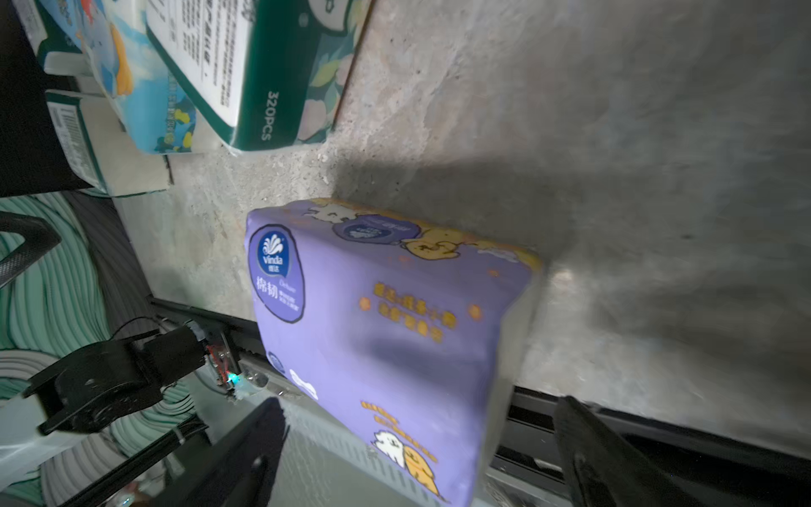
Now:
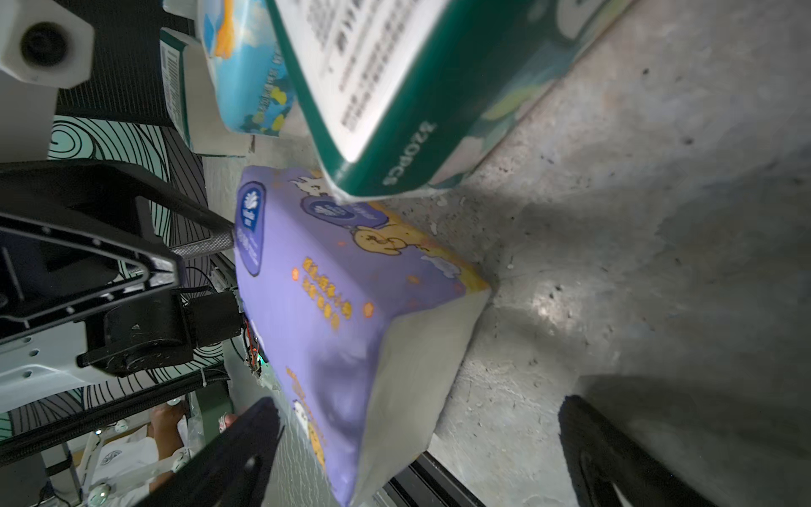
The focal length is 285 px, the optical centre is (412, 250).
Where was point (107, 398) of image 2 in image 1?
[72, 491]
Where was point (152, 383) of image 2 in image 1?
[121, 459]
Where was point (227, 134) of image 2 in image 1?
[142, 168]
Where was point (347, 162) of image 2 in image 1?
[233, 128]
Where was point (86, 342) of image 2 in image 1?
[44, 412]
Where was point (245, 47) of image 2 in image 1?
[143, 82]
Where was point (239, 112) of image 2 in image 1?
[151, 136]
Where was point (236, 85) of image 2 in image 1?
[142, 113]
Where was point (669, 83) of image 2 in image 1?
[402, 43]
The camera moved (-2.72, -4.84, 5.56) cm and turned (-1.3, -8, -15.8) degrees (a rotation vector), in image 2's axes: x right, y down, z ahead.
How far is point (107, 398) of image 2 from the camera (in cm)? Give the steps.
In image 1: (72, 491)
Lens distortion: small, but non-square pixels can throw off triangulation
Depth by eye ≈ 54.7 cm
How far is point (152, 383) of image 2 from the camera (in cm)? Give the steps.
In image 1: (121, 459)
Lens distortion: small, but non-square pixels can throw off triangulation
Depth by eye ≈ 59.3 cm
